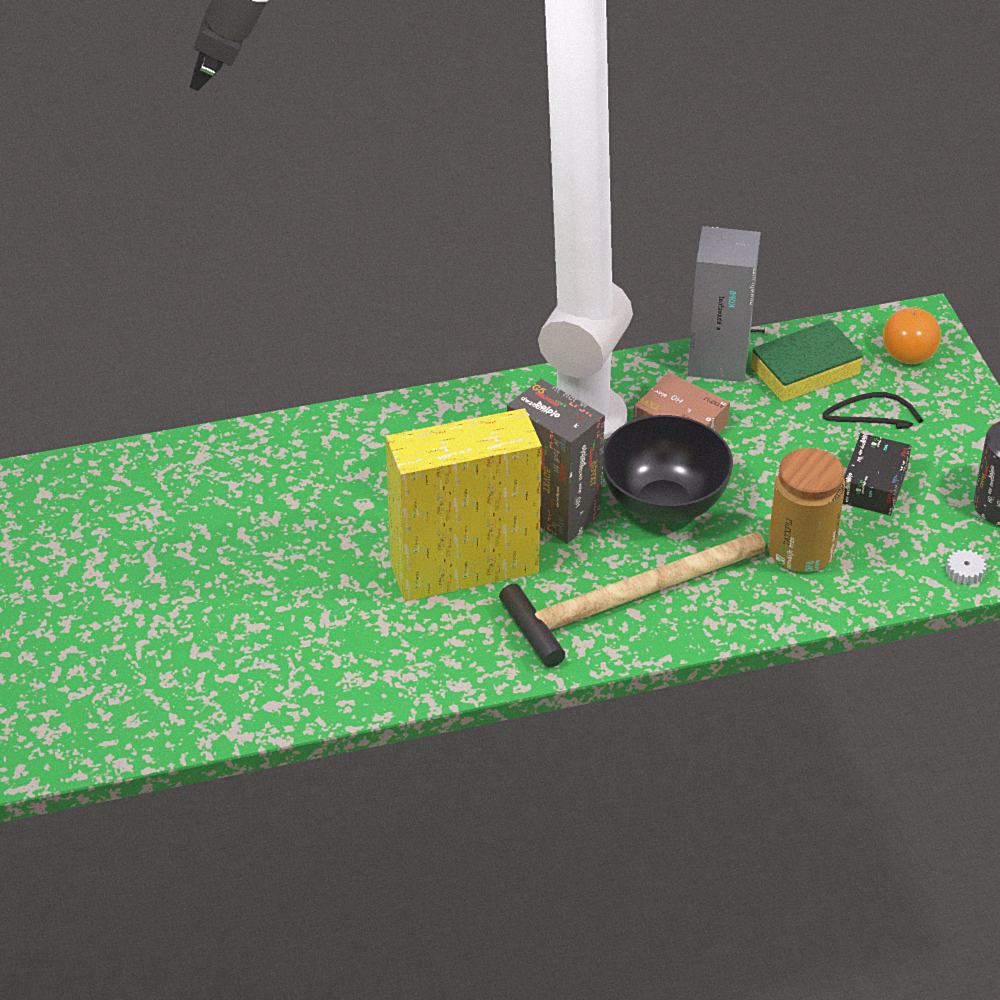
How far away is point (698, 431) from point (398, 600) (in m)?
0.413

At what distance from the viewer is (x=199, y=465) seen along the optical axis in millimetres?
2994

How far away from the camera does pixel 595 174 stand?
274.3 centimetres

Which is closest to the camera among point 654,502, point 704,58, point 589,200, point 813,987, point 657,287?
point 589,200

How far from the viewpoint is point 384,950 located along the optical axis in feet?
11.399

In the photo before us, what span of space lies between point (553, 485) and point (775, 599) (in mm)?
280

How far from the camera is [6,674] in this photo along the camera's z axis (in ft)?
9.054

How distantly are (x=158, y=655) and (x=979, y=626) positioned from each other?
1584 millimetres

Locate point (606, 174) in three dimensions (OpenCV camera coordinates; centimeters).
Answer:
(11.6, -35.4, 275.8)

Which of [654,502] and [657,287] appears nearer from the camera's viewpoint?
[654,502]

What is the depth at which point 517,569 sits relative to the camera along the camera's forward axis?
9.373 ft

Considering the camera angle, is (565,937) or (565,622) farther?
(565,937)

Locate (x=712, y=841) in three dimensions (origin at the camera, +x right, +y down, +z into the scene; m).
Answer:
(0.303, 0.486, 3.610)

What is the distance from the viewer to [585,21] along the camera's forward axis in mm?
2608

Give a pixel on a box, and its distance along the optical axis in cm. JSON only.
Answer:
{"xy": [464, 503], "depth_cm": 275.8}

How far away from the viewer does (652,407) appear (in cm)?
301.6

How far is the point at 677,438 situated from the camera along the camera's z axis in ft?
9.762

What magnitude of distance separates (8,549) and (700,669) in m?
0.799
